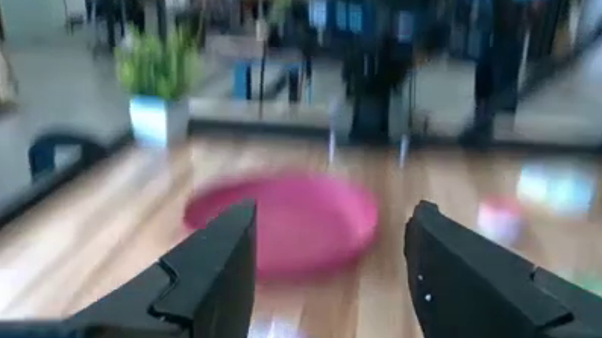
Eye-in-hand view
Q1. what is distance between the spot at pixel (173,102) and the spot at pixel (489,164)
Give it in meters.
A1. Roughly 0.51 meters.

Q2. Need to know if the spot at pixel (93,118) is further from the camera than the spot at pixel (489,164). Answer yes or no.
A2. Yes.

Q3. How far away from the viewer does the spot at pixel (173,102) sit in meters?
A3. Roughly 0.80 meters.

